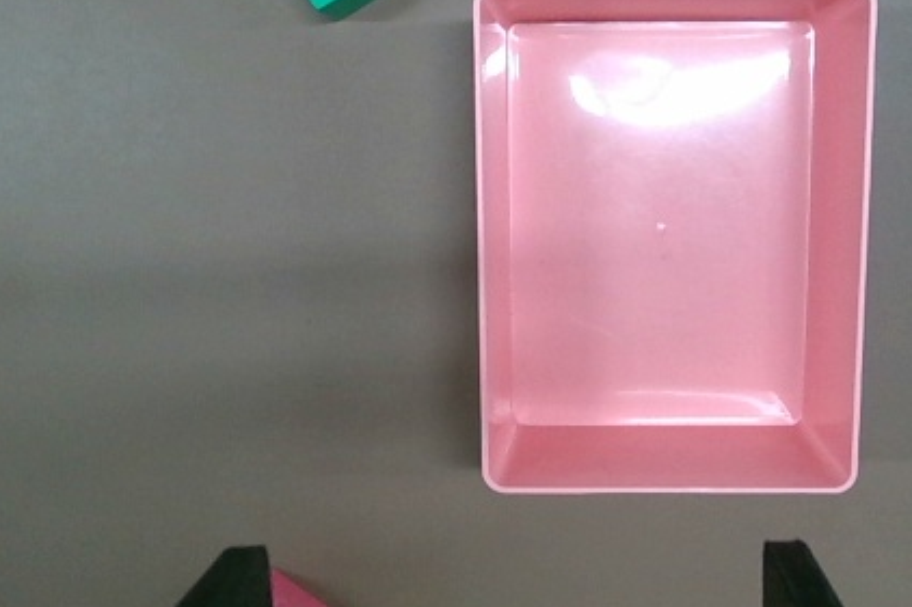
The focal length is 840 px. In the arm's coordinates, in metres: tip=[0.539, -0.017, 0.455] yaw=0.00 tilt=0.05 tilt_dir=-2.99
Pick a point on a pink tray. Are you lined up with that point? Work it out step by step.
Pink tray: at (673, 5)
Going straight down, the gripper lands at: (580, 254)
Offset right in the image ≈ 0.063 m
Offset up in the image ≈ 0.170 m
Image right, in the arm's axes = (cos(yaw), sin(yaw)) = (cos(0.00), sin(0.00)) = (1.000, 0.000)
Image up, in the arm's axes = (-sin(yaw), cos(yaw)) = (0.000, 1.000)
Move = offset right × image right + offset up × image up = 0.063 × (1.000, 0.000) + 0.170 × (0.000, 1.000) = (0.063, 0.170) m
New position = tip + move = (0.539, -0.017) + (0.063, 0.170) = (0.602, 0.153) m
Length of the move = √(0.063² + 0.170²) = 0.181 m
Lined up (within 0.02 m)? 0.181 ≥ 0.02, so no
